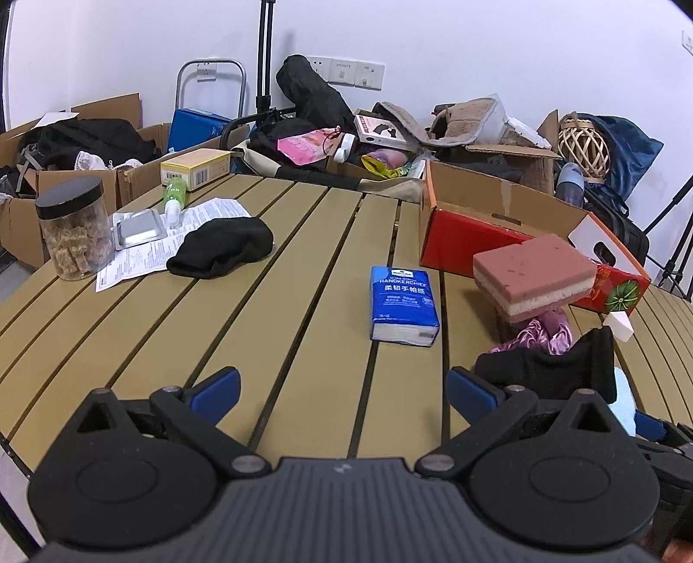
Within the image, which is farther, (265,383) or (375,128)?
(375,128)

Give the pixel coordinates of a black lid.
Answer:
[69,197]

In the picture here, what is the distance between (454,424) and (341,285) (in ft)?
0.55

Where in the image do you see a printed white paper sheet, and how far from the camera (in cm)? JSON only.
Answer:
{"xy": [142, 256], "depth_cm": 30.5}

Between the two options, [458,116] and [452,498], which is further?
[458,116]

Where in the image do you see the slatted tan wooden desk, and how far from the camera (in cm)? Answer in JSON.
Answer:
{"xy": [302, 269], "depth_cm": 32.4}

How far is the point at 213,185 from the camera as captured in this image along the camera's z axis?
19.07 inches

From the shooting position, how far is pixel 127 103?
0.94 meters

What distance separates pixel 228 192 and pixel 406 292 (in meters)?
0.34

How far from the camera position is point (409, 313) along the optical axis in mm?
248

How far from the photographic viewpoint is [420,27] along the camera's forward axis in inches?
28.50

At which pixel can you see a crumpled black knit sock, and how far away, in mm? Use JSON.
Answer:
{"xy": [220, 247], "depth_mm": 298}

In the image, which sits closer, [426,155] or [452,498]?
[452,498]

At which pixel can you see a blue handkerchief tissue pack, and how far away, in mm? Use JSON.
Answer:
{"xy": [403, 299], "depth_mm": 260}

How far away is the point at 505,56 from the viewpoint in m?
0.71

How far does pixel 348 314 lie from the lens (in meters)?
0.28

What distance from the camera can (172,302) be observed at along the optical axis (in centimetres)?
26.0

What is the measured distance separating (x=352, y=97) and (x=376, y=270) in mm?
853

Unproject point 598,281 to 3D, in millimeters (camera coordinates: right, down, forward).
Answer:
(306, -11, 301)

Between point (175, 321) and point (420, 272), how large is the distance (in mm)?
221

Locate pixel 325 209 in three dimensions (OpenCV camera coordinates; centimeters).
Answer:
(-2.7, -11.2, 44.4)

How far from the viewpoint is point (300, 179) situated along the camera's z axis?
574 mm
